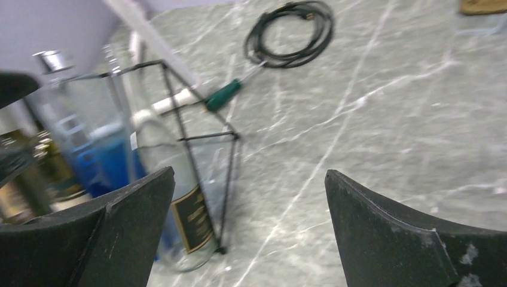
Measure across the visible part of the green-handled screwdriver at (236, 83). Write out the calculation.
True size ≈ 14.9 cm
Opposite edges: (206, 108), (265, 61)
Size in the image = √((265 − 206)² + (108 − 61)²) = 75 px
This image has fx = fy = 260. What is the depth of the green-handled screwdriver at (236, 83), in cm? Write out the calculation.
Distance = focal length × true size / size in the image = 260 × 14.9 / 75 = 51.7 cm
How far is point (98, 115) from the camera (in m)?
0.328
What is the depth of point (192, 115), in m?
0.533
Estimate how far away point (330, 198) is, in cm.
13.8
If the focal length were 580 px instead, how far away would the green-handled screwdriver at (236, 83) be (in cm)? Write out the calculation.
Distance = focal length × true size / size in the image = 580 × 14.9 / 75 = 115.2 cm
